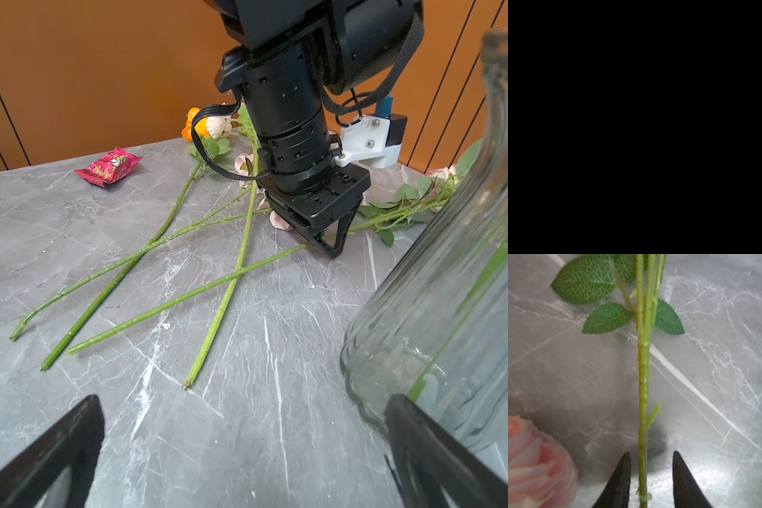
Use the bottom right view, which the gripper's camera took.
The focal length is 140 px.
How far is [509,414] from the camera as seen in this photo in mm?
101

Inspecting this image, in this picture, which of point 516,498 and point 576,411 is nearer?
point 516,498

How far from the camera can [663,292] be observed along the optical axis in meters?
0.10

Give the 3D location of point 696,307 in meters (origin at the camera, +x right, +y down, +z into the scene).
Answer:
(0.047, -0.052, 0.102)

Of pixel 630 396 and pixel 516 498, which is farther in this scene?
pixel 630 396

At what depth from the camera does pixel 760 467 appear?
0.11m

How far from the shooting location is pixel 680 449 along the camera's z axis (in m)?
0.10

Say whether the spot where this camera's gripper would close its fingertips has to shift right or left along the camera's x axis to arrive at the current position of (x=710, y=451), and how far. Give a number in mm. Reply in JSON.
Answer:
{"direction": "right", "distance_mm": 48}

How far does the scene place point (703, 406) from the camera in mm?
104

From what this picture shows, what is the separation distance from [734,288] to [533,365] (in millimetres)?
155

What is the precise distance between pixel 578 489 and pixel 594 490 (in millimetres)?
11

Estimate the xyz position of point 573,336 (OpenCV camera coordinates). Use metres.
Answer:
(-0.041, -0.028, 0.101)

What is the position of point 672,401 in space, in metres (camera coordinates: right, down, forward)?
(0.029, 0.014, 0.104)

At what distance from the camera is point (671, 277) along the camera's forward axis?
0.332 feet

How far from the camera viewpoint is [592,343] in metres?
0.10

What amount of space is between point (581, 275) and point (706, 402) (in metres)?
0.12

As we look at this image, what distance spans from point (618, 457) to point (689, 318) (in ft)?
0.36

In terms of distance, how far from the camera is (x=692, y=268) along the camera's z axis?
0.333 feet

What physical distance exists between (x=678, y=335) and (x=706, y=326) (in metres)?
0.02

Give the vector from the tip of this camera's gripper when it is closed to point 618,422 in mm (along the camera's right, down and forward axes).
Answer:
(-22, -22, 9)

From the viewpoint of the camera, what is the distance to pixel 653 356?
103 mm

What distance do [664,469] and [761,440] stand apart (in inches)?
3.28

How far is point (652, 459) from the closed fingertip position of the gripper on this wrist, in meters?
0.01
